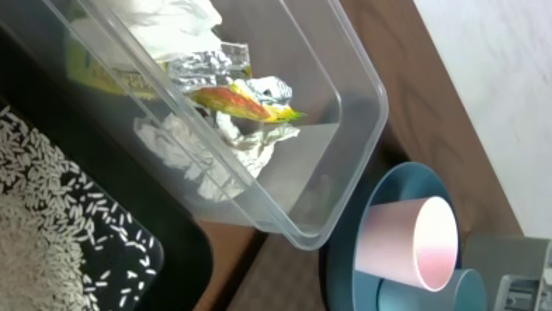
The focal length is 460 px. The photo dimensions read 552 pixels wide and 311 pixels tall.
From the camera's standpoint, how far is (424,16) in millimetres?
570

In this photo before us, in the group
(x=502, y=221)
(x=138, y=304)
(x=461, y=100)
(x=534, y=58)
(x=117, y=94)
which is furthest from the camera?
(x=502, y=221)

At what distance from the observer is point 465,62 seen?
1.951ft

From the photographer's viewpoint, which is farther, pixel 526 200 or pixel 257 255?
pixel 526 200

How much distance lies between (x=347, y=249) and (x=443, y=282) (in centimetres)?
8.5

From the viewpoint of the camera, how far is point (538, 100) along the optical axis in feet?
1.93

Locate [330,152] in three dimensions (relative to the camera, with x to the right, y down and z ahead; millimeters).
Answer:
(37, -1, 310)

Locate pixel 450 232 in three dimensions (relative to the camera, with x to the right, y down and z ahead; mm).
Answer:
(150, 67, 392)

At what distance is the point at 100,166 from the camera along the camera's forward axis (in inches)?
10.35

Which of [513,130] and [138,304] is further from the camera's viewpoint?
[513,130]

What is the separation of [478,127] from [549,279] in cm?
23.3

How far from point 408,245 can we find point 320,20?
0.18 meters

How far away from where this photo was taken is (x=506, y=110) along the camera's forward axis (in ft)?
2.04

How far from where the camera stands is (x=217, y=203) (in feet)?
0.89

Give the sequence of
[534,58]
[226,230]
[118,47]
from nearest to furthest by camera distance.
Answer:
[118,47], [226,230], [534,58]

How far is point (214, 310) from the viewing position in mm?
318

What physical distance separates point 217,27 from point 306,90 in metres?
0.08

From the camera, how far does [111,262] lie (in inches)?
10.45

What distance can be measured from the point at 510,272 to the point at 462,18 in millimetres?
315

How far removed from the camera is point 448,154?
0.60m

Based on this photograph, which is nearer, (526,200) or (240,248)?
(240,248)

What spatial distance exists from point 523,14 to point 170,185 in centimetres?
44.4

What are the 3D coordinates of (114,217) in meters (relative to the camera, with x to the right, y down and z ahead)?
(-0.097, 0.037, 0.270)
